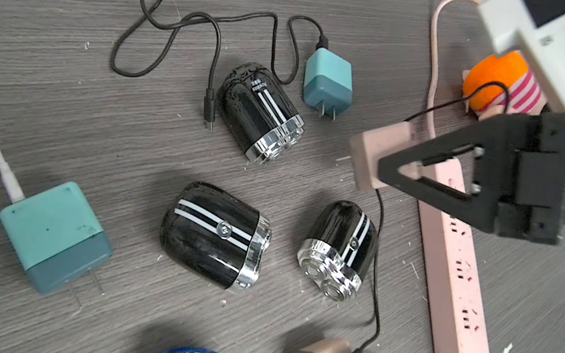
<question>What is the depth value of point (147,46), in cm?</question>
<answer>27.0</answer>
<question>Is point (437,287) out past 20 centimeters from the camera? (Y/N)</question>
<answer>Y</answer>
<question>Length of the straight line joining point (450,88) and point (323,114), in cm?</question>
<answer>24.0</answer>
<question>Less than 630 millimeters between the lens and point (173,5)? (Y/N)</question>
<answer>Y</answer>
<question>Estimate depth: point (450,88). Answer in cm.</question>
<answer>50.7</answer>
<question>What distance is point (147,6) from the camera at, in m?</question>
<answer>0.282</answer>
